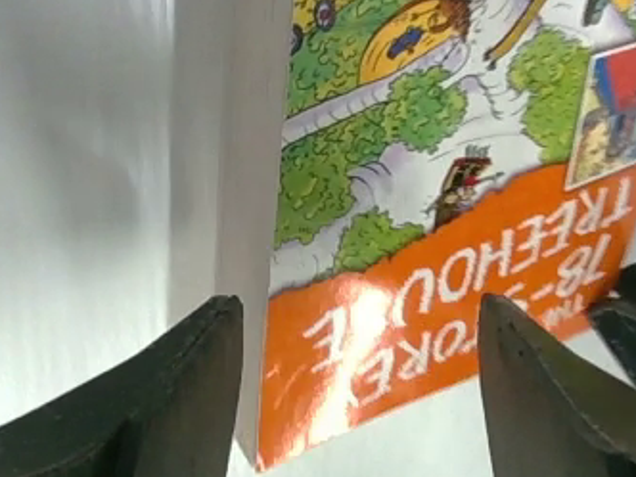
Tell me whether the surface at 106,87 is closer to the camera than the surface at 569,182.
Yes
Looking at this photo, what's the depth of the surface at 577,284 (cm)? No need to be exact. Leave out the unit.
21
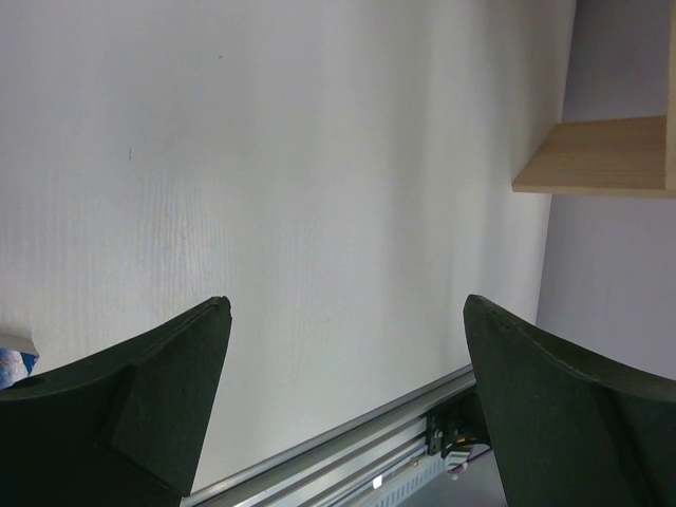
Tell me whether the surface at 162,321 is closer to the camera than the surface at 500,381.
No
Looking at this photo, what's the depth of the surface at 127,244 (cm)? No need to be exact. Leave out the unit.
28
